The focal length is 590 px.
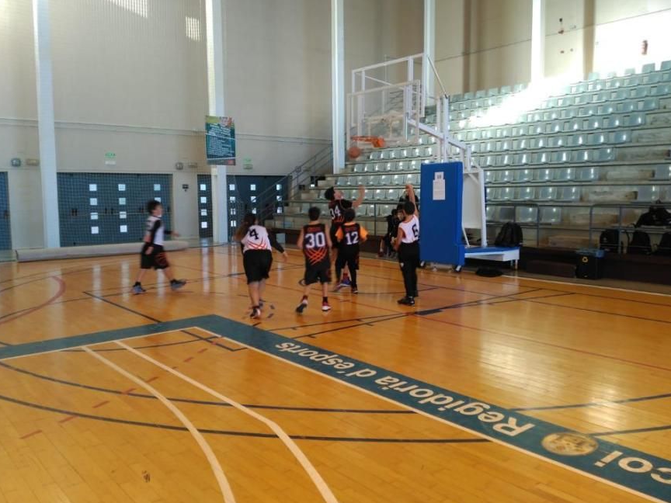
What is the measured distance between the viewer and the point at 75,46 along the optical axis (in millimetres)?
16432

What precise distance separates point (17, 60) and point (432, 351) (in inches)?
578

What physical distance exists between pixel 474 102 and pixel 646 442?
55.0 ft

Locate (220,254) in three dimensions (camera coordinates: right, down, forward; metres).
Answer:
(-2.97, 0.09, 15.33)

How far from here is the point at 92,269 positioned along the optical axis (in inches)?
511

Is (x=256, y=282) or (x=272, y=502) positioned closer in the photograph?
(x=272, y=502)

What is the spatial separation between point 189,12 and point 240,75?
8.09 feet

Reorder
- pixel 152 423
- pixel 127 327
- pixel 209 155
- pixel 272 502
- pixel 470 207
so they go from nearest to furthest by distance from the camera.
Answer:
pixel 272 502
pixel 152 423
pixel 127 327
pixel 470 207
pixel 209 155

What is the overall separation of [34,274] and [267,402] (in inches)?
375

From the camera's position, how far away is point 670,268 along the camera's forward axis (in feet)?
33.0

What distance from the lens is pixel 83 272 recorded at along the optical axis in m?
12.5

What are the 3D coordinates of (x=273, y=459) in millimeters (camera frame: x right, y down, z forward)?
(-390, 1309, 3749)

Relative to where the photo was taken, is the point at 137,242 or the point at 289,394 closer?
the point at 289,394

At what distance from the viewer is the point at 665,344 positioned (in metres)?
6.49

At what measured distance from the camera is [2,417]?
4469 mm

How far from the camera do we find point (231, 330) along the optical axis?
7.20 metres

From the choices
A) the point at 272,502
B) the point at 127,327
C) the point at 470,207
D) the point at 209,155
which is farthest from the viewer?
the point at 209,155

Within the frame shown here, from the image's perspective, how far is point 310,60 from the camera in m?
21.5

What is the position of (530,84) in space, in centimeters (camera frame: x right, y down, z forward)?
(601, -515, 1826)

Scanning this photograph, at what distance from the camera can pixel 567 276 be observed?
1105cm

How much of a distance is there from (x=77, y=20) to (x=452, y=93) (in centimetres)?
1291

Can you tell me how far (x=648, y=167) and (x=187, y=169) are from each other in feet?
42.8

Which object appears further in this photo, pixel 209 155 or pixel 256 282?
pixel 209 155
